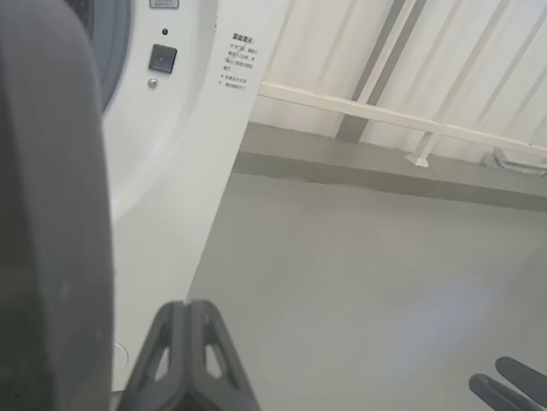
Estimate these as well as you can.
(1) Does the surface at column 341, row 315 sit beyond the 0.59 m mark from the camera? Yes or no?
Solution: yes
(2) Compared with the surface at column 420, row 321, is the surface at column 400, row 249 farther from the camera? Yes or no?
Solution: yes
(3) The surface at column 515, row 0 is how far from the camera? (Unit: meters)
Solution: 1.59 m
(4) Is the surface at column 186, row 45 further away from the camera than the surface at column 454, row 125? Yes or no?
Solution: no
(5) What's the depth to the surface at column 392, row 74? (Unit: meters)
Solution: 1.60 m
